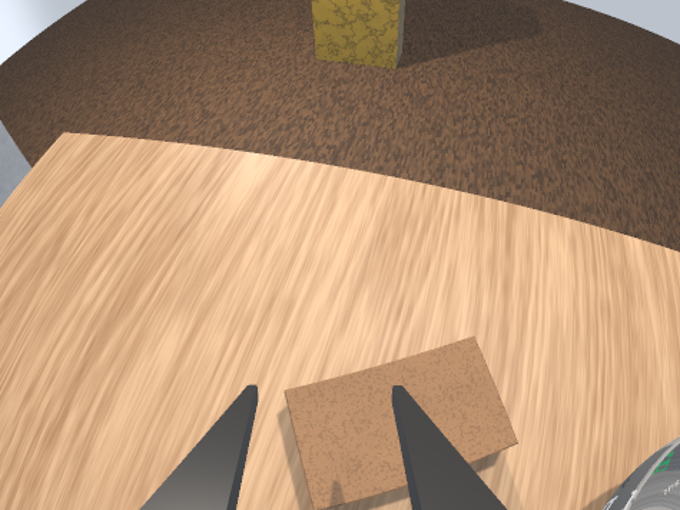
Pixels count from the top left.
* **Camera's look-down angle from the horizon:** 55°
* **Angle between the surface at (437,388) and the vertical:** 90°
